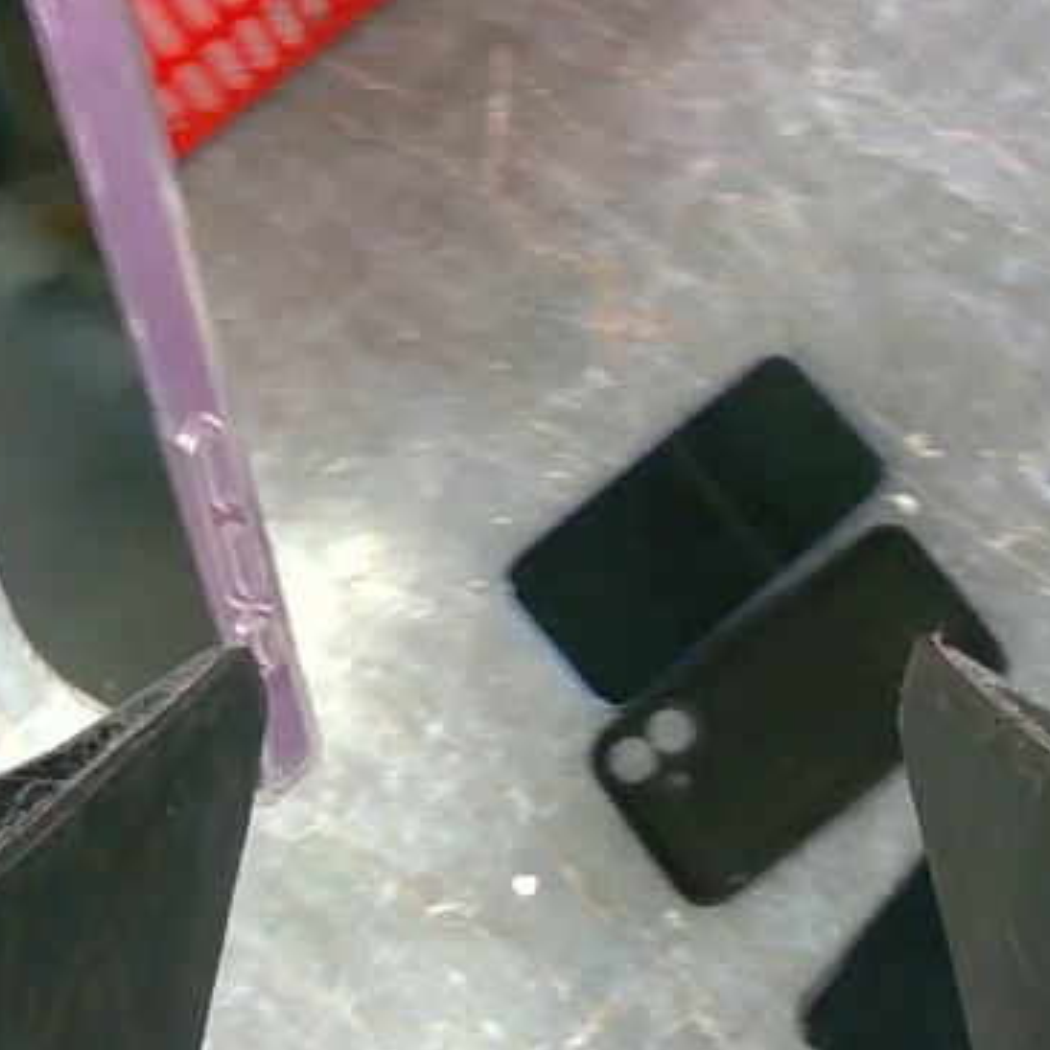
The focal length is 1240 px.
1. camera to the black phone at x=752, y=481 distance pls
18.9 in.
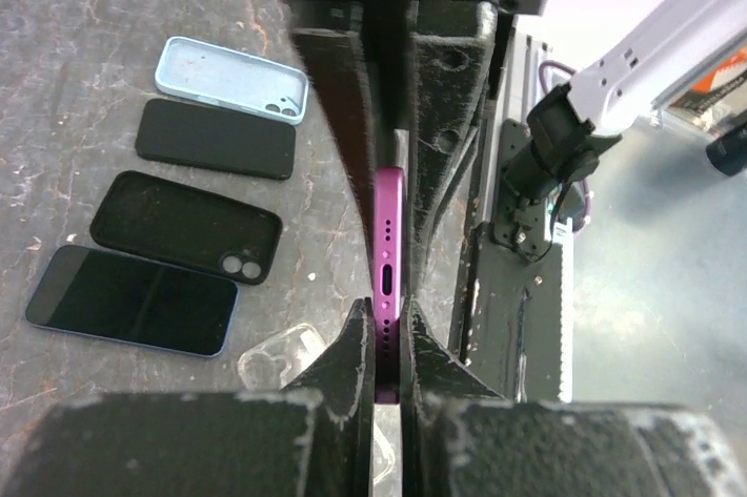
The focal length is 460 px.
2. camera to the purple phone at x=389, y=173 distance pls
5.2 in.
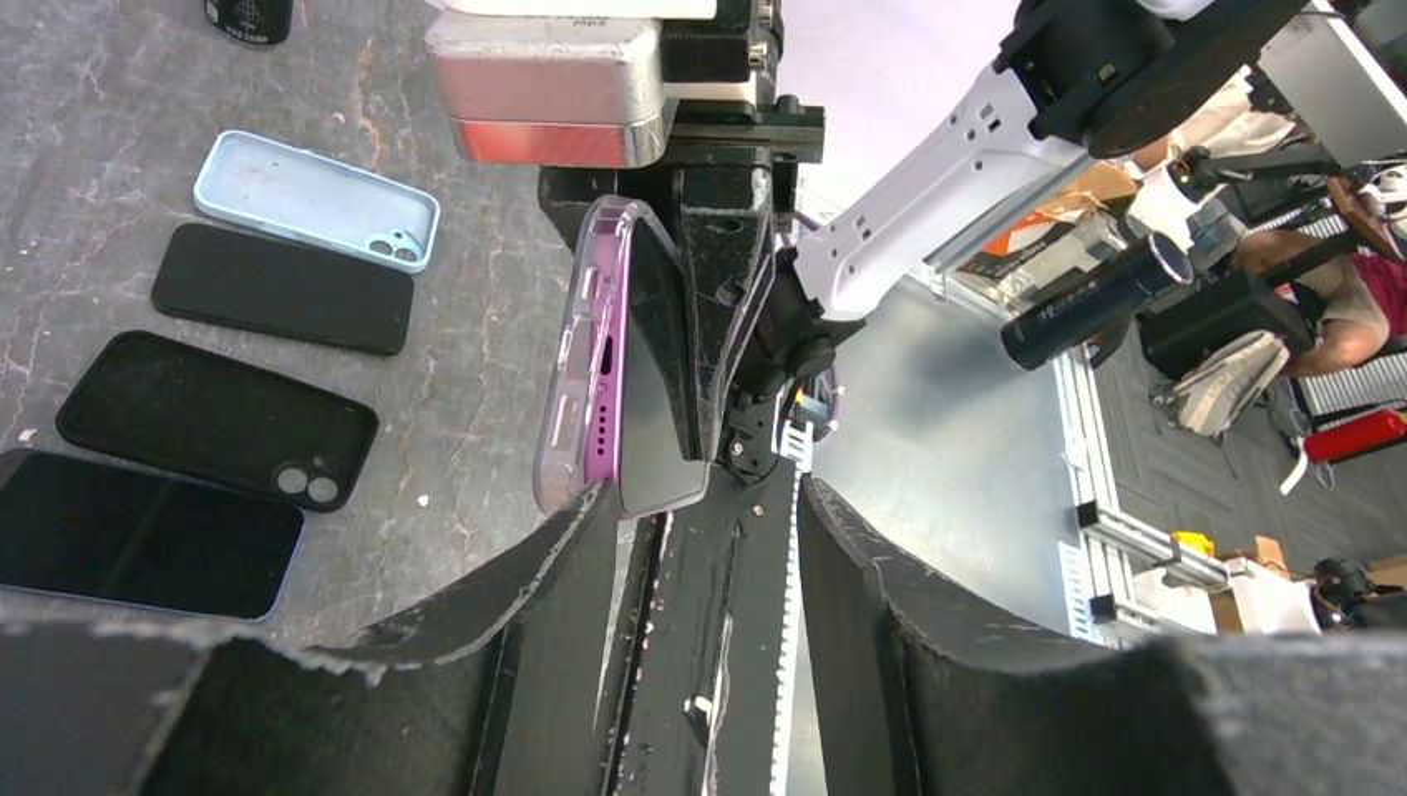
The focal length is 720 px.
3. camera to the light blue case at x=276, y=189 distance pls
20.1 in.
